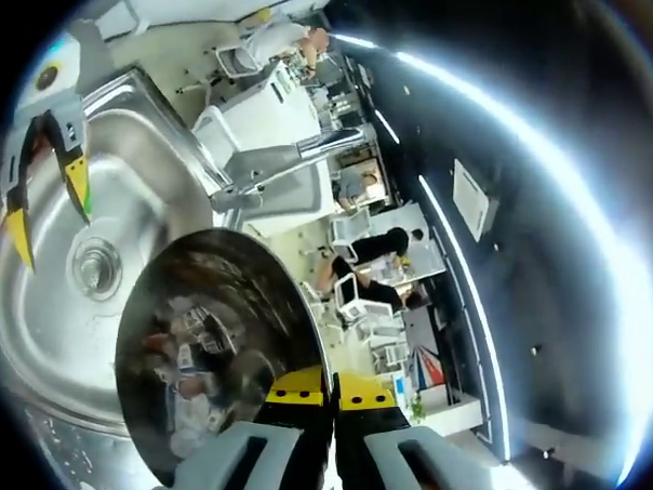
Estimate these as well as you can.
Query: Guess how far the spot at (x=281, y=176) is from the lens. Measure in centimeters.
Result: 40.5 cm
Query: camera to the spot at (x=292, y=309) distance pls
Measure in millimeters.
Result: 133 mm
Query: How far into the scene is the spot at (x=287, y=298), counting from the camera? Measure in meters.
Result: 0.132 m
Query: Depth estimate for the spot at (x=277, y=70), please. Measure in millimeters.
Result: 1486 mm
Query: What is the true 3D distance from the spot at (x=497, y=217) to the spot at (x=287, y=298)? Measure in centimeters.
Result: 309.3 cm
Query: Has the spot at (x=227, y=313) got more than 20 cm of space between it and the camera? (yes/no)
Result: no
